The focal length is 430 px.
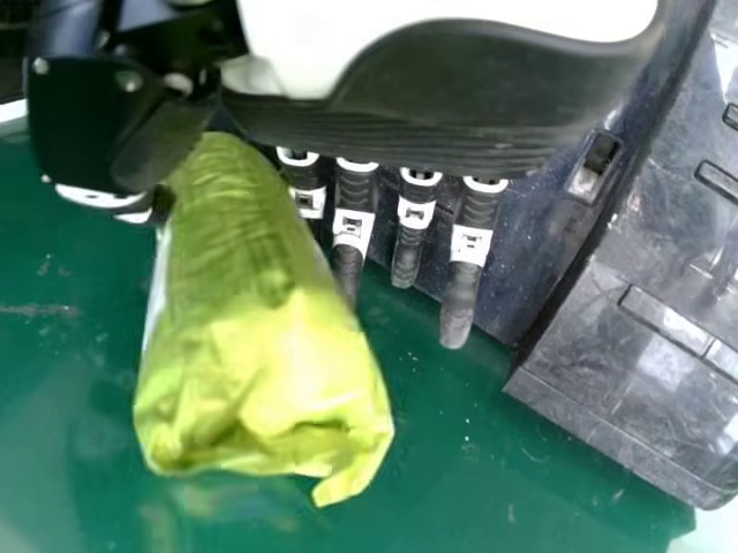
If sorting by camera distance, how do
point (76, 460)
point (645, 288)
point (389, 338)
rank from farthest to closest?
point (389, 338) → point (645, 288) → point (76, 460)

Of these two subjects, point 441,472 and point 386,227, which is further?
point 386,227

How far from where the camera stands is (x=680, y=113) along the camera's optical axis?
0.10 metres

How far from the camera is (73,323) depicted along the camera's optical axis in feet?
0.37

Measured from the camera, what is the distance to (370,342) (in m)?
0.17

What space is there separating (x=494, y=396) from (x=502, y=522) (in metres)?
0.06

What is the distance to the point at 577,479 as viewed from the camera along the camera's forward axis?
142 mm

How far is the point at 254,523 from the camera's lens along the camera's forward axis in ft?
0.30

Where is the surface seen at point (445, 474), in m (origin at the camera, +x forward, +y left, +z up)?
(0.126, -0.014, -0.064)

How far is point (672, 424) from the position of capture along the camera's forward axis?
12.3 centimetres

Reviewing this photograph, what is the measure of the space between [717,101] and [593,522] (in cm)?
14.1

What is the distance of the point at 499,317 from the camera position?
0.18 m

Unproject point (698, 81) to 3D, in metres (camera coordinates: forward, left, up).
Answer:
(0.097, -0.083, 0.053)

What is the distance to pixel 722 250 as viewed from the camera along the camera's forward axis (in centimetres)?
10.6

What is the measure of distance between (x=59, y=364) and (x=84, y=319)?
2.0 centimetres

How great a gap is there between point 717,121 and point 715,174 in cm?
1.5

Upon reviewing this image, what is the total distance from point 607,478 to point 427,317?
10.2 cm

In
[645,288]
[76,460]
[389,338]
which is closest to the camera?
[76,460]

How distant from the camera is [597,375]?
0.434 ft

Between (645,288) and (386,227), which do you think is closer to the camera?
(645,288)

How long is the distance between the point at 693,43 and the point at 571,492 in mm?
154

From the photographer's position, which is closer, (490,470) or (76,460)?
(76,460)

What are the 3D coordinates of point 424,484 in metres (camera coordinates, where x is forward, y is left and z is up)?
(0.121, -0.007, -0.065)
